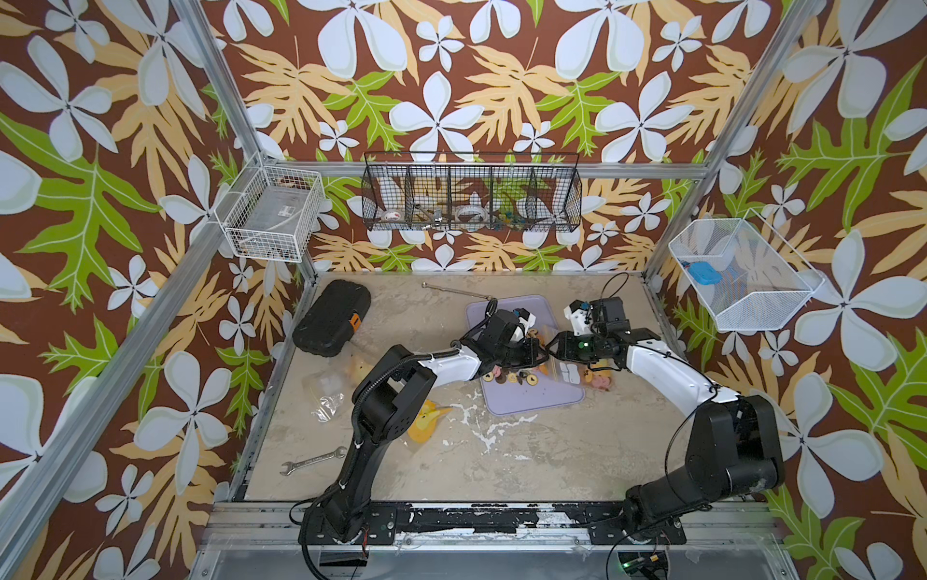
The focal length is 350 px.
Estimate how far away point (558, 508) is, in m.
0.782
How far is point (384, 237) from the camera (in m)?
1.155
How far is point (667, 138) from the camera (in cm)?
90.2
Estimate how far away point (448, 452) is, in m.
0.858
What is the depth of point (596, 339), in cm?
75.9
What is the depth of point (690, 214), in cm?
104.9
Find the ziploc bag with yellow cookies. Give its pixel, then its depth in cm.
(320, 386), 93.5 cm
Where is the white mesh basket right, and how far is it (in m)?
(764, 282), 0.786 m
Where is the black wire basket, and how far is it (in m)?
(522, 192), 0.988 m
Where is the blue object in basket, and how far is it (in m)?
(703, 272), 0.865 m
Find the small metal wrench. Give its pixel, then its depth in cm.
(292, 465), 82.7 cm
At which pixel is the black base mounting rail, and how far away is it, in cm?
(605, 523), 75.5 cm
